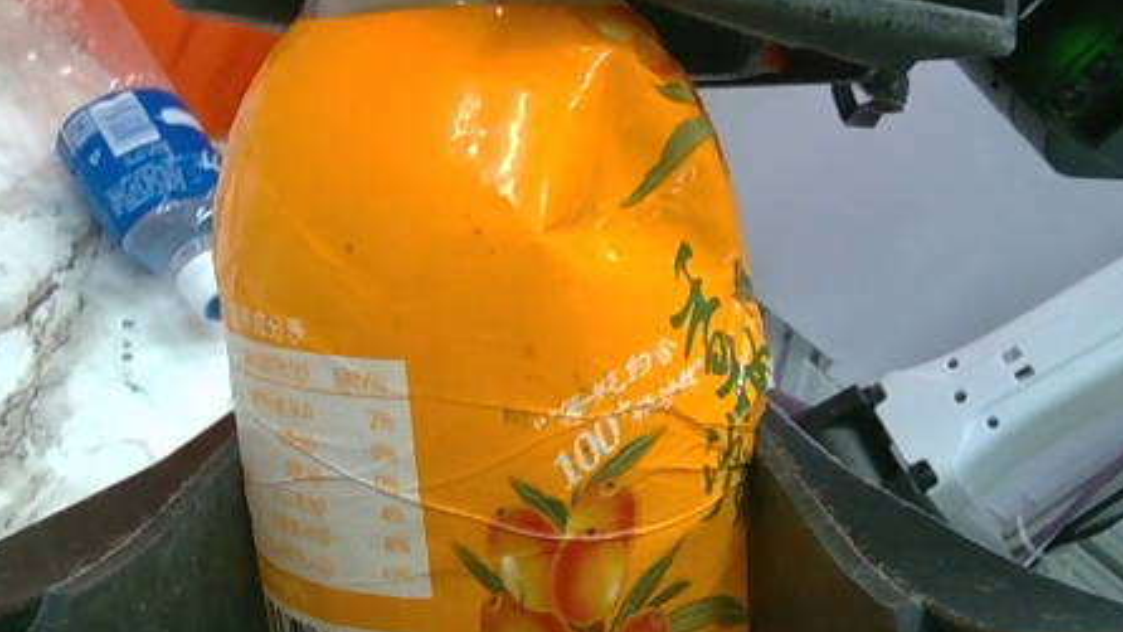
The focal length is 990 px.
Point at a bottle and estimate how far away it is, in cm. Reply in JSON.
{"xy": [497, 348], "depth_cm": 9.2}
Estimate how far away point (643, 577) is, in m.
0.101
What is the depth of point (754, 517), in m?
0.111
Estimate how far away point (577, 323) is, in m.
0.093
